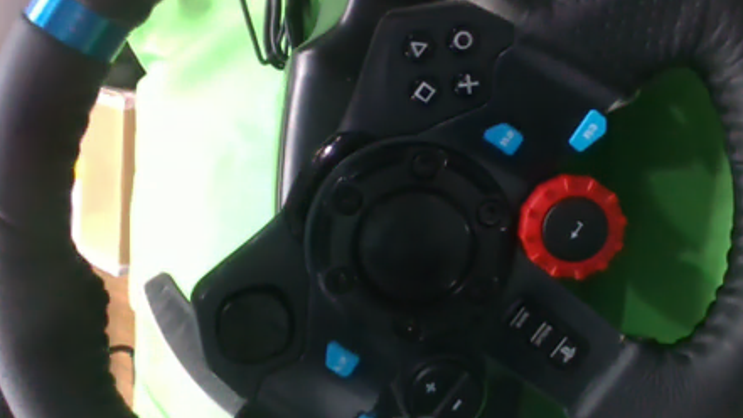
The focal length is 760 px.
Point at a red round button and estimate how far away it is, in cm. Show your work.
Pixel: (566, 187)
Edge pixels: (530, 196), (613, 256)
Span in the image = sqrt((613 - 530)^2 + (256 - 196)^2) = 102 px
True span: about 3.6 cm
Depth = focal length * true span / span in the image = 760 * 3.6 / 102 = 26.8 cm
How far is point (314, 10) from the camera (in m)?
0.52
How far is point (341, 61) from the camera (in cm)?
30.2
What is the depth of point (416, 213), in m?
0.26
